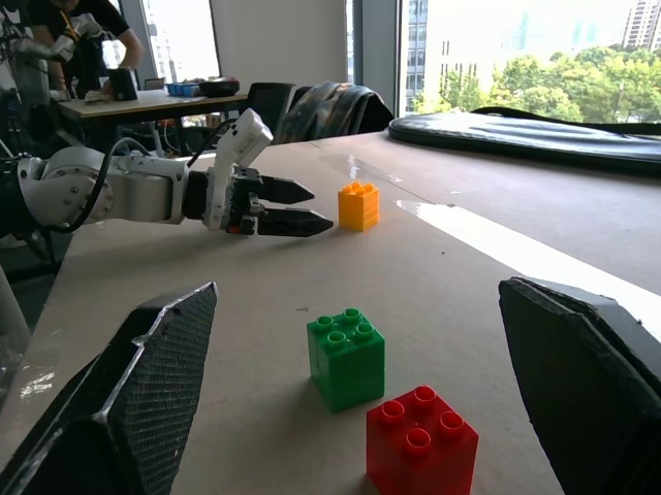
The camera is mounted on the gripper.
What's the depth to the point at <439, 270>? 32.7 centimeters.
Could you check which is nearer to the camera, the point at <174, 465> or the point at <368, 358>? the point at <174, 465>
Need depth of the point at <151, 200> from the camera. It's 36.5 centimeters away.
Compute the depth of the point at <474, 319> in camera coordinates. I'd say 26.7 centimeters.
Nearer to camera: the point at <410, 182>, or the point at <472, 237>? The point at <472, 237>, it seems.
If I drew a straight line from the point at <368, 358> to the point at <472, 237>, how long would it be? My estimate is 21.7 centimeters.
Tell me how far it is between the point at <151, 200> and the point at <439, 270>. I'd say 25.8 centimeters.
